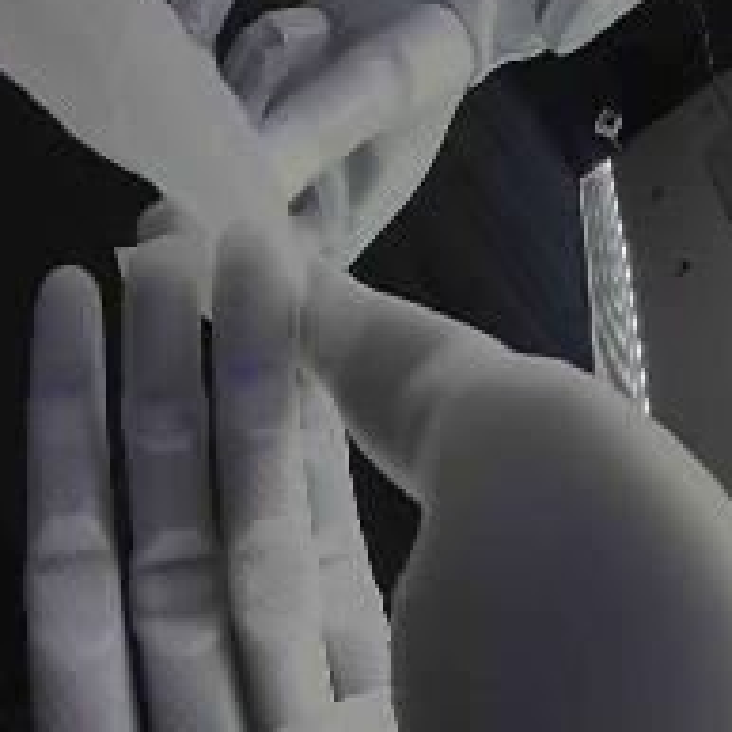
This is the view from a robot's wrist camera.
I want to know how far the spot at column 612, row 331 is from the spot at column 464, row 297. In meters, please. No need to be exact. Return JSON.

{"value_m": 0.96}

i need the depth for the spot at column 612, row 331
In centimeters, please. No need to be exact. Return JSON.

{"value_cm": 199}

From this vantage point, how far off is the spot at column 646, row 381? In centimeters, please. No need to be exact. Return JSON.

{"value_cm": 177}

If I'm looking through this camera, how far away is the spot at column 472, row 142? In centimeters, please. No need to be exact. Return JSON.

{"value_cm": 181}

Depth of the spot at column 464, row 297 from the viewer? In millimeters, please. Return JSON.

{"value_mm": 1402}

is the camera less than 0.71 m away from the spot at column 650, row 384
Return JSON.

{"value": false}

